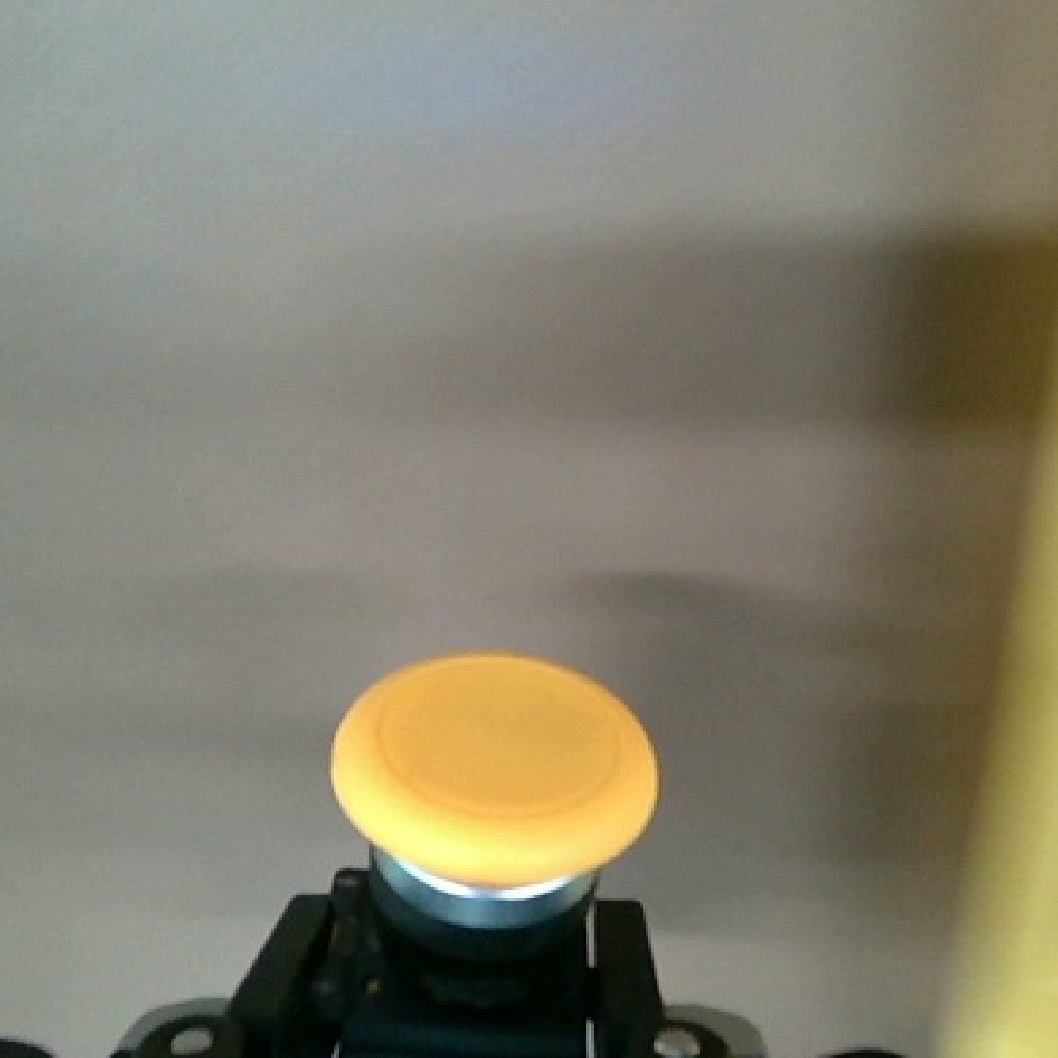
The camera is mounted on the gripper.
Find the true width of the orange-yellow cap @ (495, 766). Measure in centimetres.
about 3.9 centimetres

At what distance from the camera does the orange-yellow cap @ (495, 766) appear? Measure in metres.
about 0.127 metres

